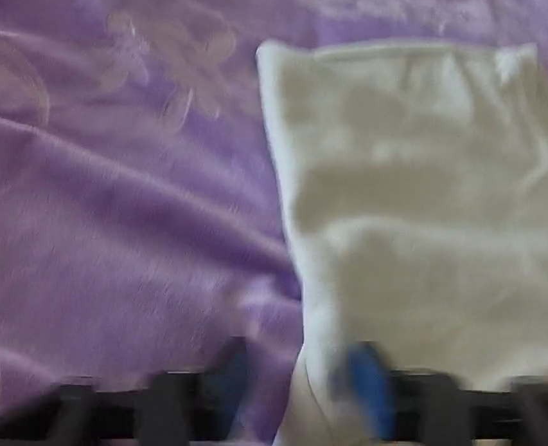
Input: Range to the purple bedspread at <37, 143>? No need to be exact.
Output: 17 centimeters.
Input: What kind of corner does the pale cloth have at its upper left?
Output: It has a roughly square corner.
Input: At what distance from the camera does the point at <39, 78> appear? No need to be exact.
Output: 20 centimeters.
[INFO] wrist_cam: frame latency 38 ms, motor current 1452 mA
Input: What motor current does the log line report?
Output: 1452 mA
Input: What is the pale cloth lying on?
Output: It is lying on a shiny purple fabric with a faint floral pattern.
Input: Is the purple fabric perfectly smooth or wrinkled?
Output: It is wrinkled, with several creases running across it.
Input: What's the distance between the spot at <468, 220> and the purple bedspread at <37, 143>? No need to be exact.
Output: 20 centimeters.
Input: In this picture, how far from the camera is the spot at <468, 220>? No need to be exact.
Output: 23 centimeters.
